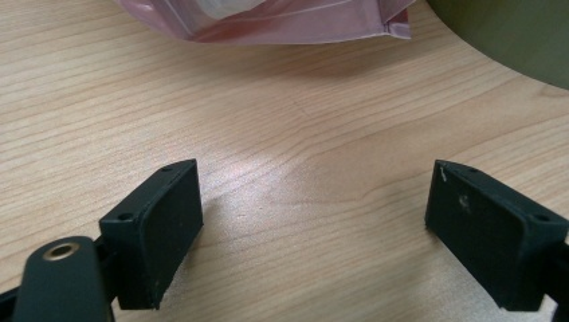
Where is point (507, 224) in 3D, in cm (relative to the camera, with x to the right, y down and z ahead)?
(4.9, 1.4, 6.3)

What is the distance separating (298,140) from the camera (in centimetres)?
11.9

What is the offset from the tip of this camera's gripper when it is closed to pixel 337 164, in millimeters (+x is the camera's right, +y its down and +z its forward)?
(11, -6, 1)

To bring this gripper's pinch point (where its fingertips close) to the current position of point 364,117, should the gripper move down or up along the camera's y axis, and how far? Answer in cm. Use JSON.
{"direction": "up", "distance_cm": 2.6}

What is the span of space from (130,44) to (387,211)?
14.2 cm

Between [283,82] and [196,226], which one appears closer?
[196,226]

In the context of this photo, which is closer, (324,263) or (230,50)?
(324,263)

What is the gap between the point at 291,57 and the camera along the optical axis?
140 millimetres

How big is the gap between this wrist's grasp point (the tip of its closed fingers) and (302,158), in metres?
0.009

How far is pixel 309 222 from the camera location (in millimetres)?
104

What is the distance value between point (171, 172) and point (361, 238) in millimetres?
66

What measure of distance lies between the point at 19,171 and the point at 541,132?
212 millimetres

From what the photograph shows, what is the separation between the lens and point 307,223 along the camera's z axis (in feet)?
0.341

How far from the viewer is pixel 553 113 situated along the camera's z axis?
4.94 inches

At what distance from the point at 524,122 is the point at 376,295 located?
9.9 centimetres

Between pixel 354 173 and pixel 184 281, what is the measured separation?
7.1cm

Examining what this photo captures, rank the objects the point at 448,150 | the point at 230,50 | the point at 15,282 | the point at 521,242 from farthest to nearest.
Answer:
the point at 230,50 > the point at 448,150 > the point at 15,282 > the point at 521,242

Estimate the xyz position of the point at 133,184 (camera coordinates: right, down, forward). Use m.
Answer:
(-0.058, 0.009, 0.111)

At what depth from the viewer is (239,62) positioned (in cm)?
13.8

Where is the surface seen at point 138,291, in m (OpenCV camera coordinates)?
(-0.032, 0.029, 0.064)

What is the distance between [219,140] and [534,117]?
0.135 meters

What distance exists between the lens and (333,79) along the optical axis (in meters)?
0.134

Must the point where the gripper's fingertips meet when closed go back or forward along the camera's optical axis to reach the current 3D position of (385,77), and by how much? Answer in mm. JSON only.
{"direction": "forward", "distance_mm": 21}

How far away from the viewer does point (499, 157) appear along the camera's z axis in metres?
0.116

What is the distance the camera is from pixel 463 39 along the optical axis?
0.146 m

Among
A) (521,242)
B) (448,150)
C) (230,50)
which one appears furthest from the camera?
(230,50)
